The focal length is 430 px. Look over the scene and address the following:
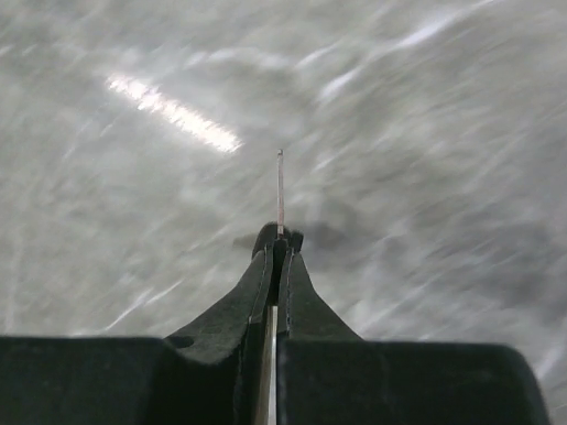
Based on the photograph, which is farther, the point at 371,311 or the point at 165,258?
the point at 165,258

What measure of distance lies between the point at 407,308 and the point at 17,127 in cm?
23.0

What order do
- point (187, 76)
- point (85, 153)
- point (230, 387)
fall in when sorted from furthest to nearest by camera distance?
1. point (85, 153)
2. point (187, 76)
3. point (230, 387)

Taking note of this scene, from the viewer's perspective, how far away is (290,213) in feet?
0.69

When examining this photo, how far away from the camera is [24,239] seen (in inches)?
10.48

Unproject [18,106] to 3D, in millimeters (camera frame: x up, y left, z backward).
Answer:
(58, 144, -236)

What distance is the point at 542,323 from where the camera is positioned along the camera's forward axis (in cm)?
19.2

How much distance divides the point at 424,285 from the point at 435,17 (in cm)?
11.7

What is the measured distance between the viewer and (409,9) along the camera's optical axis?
167 millimetres

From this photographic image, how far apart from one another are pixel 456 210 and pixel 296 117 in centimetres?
8.2

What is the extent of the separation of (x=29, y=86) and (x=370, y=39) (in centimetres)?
17.9

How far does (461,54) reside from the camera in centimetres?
16.7

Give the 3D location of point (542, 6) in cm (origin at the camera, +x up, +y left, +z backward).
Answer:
(7.6, -9.5, -15.4)

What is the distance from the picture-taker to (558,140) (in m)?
0.17

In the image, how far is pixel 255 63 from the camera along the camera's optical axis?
19.1cm

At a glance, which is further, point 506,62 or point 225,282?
point 225,282

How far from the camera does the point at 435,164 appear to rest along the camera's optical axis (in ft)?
0.60

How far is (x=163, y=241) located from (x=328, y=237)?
0.09 metres

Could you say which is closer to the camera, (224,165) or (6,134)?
(224,165)

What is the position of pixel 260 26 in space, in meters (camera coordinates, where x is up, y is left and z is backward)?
(0.080, 0.010, -0.186)

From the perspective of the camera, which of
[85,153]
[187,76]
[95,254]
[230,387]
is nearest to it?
[230,387]

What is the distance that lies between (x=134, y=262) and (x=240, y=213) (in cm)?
7.5

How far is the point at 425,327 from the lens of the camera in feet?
0.69
